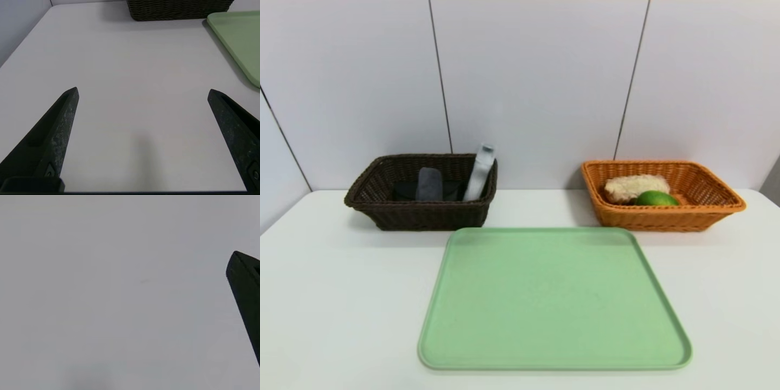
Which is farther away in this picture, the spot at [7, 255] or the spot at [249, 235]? the spot at [249, 235]
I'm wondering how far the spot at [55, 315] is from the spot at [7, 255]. ~7.7 cm
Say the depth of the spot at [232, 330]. ~30.0 cm
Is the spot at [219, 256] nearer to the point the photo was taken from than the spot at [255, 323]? no
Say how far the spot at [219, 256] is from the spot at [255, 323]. ~26.4 cm
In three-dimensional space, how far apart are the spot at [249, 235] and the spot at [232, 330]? ~14.7 cm
